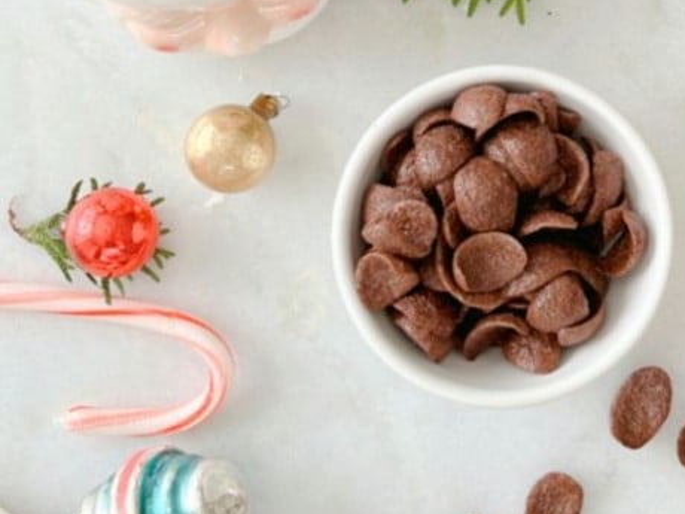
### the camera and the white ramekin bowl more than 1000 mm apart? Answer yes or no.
no

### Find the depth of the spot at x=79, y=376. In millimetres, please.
685 mm

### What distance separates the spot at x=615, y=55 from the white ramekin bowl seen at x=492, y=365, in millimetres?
103 mm

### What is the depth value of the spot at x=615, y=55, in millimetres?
694 mm

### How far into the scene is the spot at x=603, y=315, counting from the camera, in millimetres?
640 mm

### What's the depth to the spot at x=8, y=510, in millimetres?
682 mm

